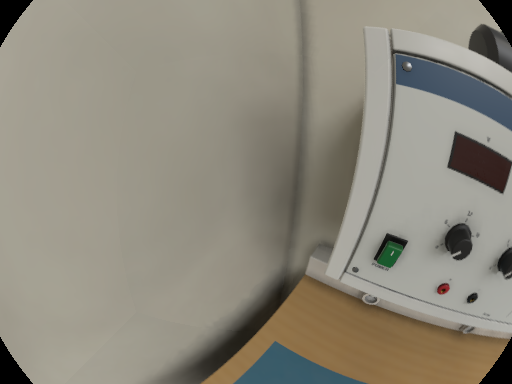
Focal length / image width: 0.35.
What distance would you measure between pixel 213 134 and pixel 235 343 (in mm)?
773

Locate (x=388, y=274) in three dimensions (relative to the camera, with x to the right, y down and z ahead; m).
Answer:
(0.127, 0.079, 0.123)

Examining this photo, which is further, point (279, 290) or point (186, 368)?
point (279, 290)

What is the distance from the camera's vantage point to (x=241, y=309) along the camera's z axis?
464mm

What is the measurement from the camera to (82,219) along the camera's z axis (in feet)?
0.382

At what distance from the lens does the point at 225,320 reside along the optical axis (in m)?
0.408

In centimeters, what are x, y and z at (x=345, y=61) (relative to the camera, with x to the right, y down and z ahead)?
(19.4, -28.3, 27.7)

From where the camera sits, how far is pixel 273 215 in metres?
0.429

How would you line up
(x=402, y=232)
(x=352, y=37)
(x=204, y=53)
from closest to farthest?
(x=402, y=232) → (x=204, y=53) → (x=352, y=37)

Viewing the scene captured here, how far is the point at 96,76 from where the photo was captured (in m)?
0.089

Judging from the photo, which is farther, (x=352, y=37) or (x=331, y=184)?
(x=331, y=184)

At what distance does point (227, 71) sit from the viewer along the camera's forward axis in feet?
0.669

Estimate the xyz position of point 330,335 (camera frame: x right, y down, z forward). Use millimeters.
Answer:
(188, 361, 315)

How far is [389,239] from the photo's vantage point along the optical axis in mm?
114

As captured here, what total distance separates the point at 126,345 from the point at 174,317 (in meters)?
0.119

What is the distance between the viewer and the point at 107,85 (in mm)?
102

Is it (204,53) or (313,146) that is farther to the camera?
(313,146)

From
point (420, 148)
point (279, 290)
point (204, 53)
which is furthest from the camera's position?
point (279, 290)

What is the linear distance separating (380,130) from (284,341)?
0.461 meters

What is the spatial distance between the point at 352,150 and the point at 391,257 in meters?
0.307

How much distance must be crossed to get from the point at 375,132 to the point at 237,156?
20.8 cm

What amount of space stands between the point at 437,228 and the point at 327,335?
0.408m

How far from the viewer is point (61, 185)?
93mm
